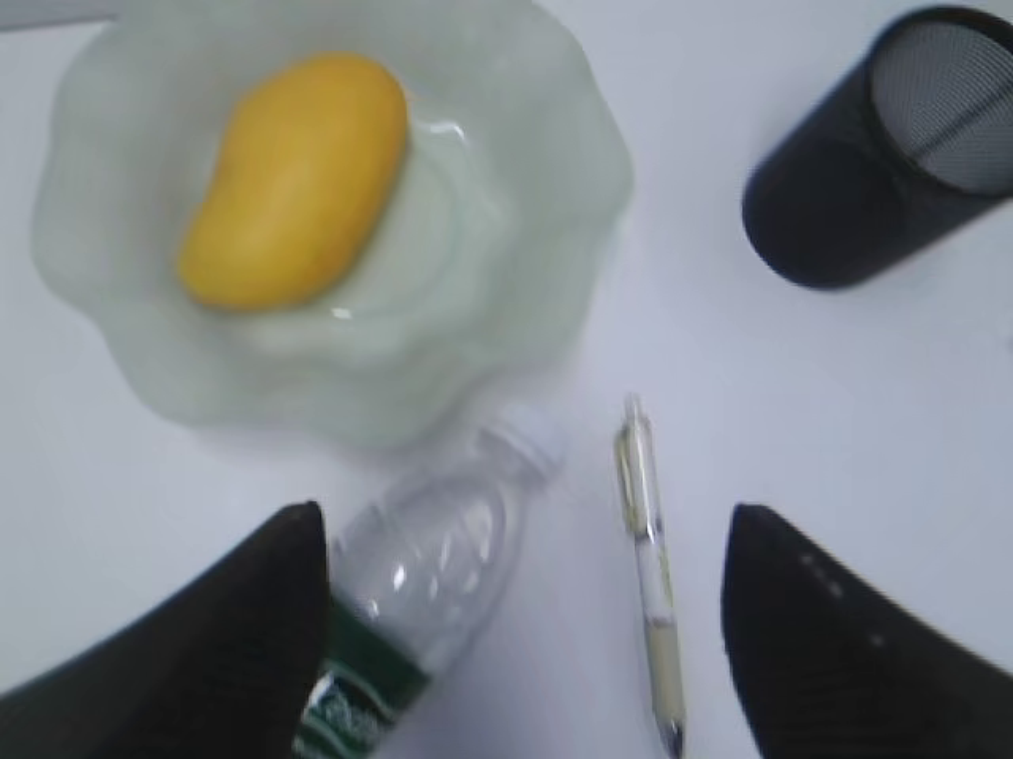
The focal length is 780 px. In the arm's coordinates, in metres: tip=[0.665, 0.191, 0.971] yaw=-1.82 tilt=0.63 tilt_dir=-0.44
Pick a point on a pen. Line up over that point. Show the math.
Pen: at (635, 446)
Spot straight below the gripper: (454, 564)
Gap right in the picture: about 0.075 m
Gap up in the picture: about 0.047 m
Picture right, in the arm's axes = (cos(yaw), sin(yaw)) = (cos(-1.82), sin(-1.82)) = (-0.247, -0.969)
Picture up, in the arm's axes = (-sin(yaw), cos(yaw)) = (0.969, -0.247)
Move = gap right * picture right + gap up * picture up = 0.075 * (-0.247, -0.969) + 0.047 * (0.969, -0.247) = (0.027, -0.084) m
Goal = tip + move = (0.665, 0.191) + (0.027, -0.084) = (0.692, 0.107) m
Distance to move = sqrt(0.027^2 + (-0.084)^2) = 0.088 m
Already lined up (within 0.02 m)? 0.088 >= 0.02, so no
